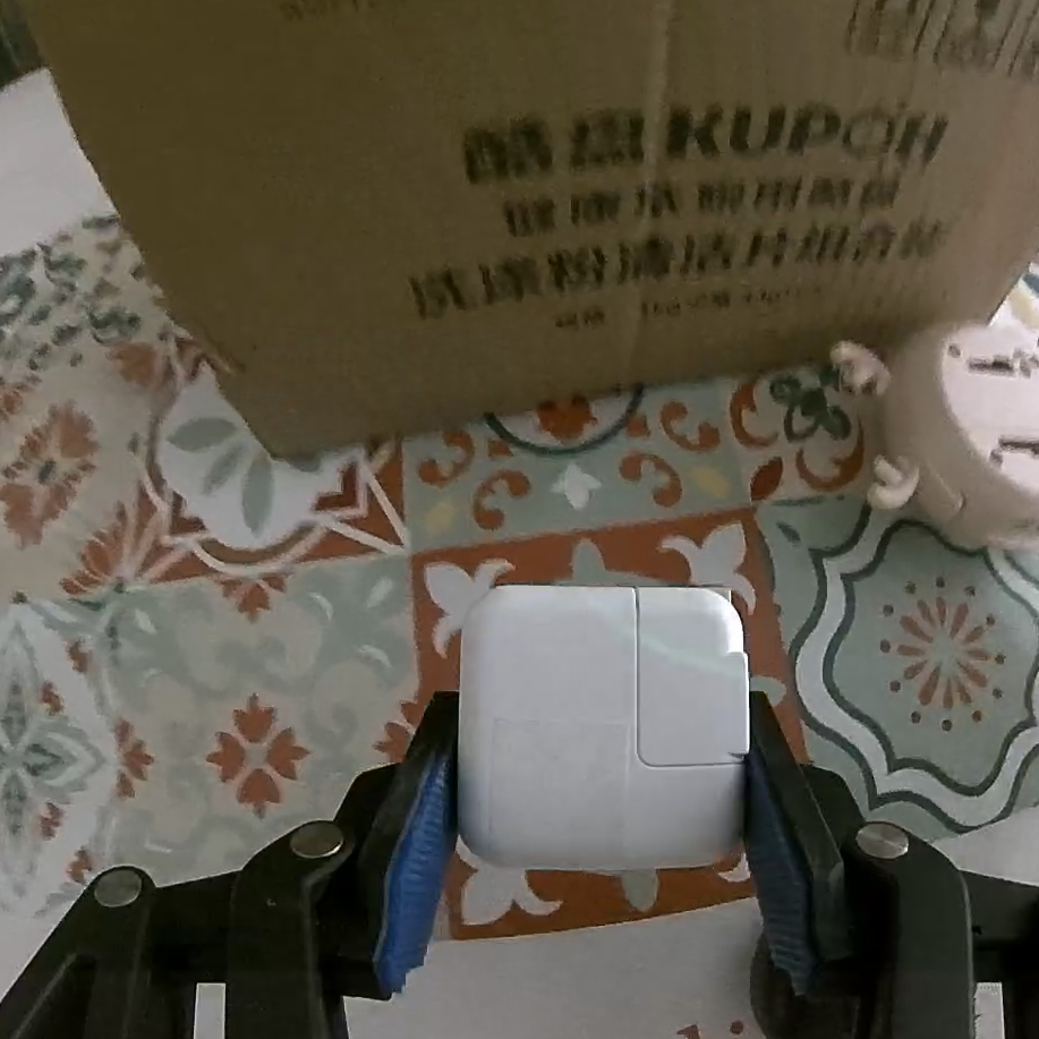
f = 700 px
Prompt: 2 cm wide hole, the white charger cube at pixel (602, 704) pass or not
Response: no

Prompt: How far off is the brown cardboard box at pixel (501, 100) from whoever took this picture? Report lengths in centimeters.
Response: 10.0

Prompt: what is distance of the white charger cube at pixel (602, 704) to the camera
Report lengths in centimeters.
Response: 9.9

